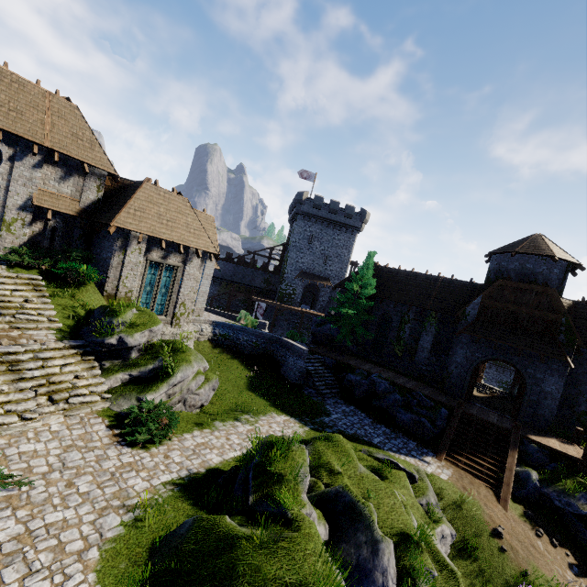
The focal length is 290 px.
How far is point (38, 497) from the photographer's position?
708 centimetres

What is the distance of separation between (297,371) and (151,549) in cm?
1555

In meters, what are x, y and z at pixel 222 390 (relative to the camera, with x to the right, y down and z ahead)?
(-4.26, 5.81, 17.61)

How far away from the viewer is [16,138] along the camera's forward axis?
1438 cm

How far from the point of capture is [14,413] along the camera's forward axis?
9.03m

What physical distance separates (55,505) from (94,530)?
1.23m

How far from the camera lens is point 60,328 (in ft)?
42.0

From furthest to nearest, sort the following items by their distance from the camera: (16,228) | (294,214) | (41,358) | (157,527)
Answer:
(294,214), (16,228), (41,358), (157,527)

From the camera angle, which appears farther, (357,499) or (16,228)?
(16,228)

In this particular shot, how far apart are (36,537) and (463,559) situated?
13989mm

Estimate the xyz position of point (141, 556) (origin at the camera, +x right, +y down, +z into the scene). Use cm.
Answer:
(-334, 578, 645)

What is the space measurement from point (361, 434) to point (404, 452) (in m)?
2.29

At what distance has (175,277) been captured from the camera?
763 inches

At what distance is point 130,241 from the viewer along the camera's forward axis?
16.6 meters

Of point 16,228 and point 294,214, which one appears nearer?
point 16,228

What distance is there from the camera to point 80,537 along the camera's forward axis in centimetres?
646

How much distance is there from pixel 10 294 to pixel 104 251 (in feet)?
17.4

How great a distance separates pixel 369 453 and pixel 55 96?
82.7ft

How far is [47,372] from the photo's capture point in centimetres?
1047

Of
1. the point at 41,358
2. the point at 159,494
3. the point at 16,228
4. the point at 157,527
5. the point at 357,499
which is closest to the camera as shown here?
the point at 157,527

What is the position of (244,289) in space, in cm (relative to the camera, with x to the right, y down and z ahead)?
(-782, -66, 4678)

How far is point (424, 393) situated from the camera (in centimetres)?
2020

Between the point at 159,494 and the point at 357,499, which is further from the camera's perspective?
the point at 357,499
